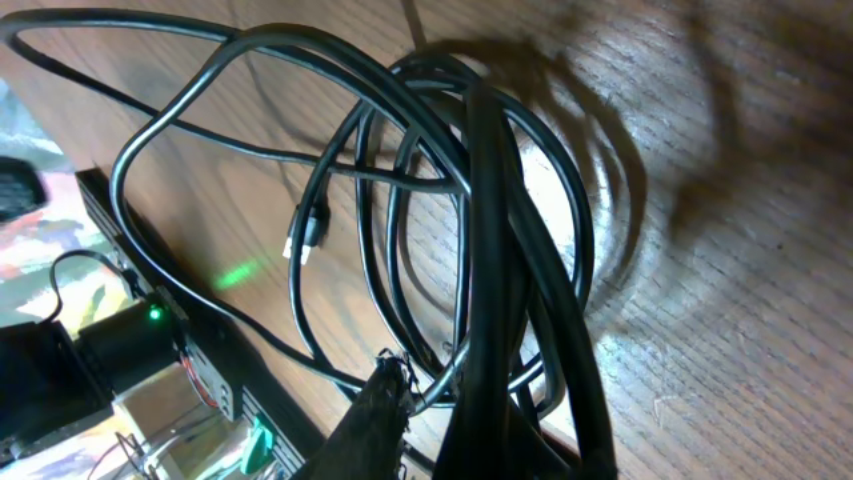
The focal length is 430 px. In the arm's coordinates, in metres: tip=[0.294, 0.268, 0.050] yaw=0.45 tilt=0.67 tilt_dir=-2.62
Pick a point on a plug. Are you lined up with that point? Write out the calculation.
Plug: at (317, 231)
Going straight down, the gripper lands at: (544, 277)
Offset right in the image ~ -0.114 m
Offset up in the image ~ -0.019 m (measured parallel to the ground, though from here the point appears above the landing spot)
Image right, in the arm's axes = (cos(yaw), sin(yaw)) = (cos(0.45), sin(0.45)) = (0.900, 0.435)
Image up, in the arm's axes = (-sin(yaw), cos(yaw)) = (-0.435, 0.900)
Move = offset right * image right + offset up * image up = -0.114 * (0.900, 0.435) + (-0.019) * (-0.435, 0.900) = (-0.094, -0.067) m
Goal = tip + move = (0.294, 0.268) + (-0.094, -0.067) = (0.200, 0.201) m
Length of the move = sqrt((-0.094)**2 + (-0.067)**2) = 0.115 m
Lined up (within 0.02 m)? 0.115 >= 0.02, so no
